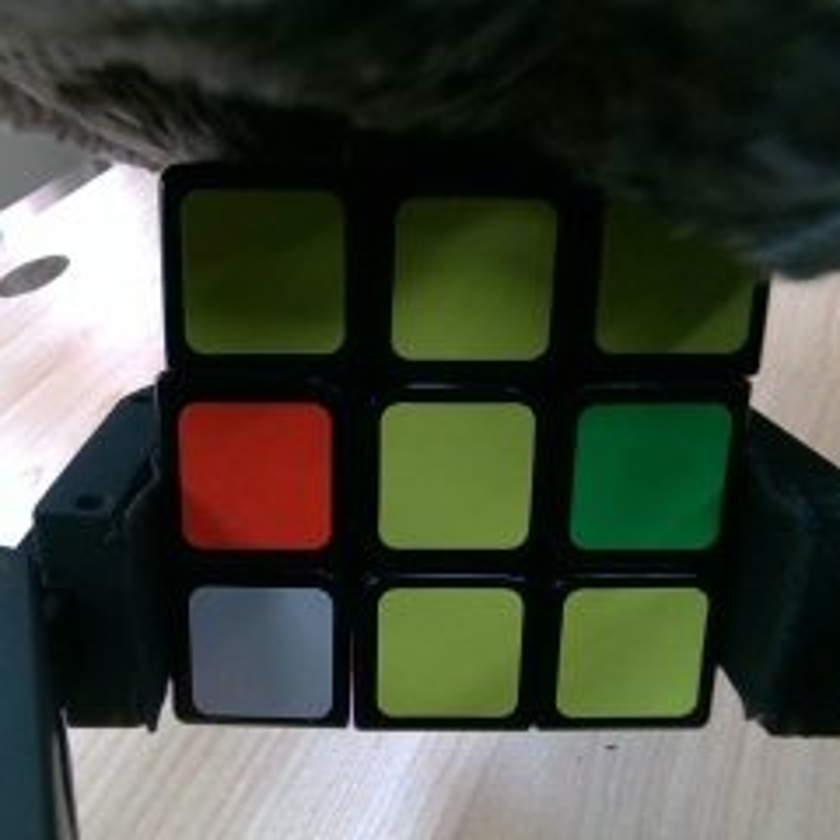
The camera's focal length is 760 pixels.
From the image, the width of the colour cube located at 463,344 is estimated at 6.1 cm.
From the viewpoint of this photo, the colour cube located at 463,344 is 7.8 cm away.
